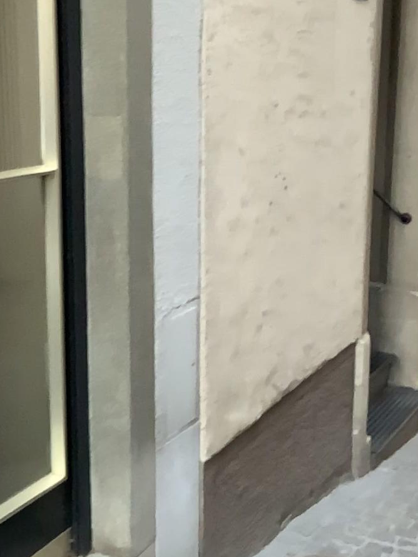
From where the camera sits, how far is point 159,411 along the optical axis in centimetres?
289

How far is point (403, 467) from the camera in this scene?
4.98 meters

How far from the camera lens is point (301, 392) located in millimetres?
3992

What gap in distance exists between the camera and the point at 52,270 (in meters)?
2.66

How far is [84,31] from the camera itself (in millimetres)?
2527

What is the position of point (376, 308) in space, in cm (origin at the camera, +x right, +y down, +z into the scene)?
(78, 14, 476)

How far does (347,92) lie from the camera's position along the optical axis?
14.0 ft

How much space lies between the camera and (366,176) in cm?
455

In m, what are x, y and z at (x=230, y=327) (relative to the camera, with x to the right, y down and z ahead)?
(0.07, 0.16, 3.24)

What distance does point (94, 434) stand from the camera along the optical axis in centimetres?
281

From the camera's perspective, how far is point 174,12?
2.72 m

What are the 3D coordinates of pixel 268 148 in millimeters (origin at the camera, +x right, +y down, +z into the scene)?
(198, -438, 3410)
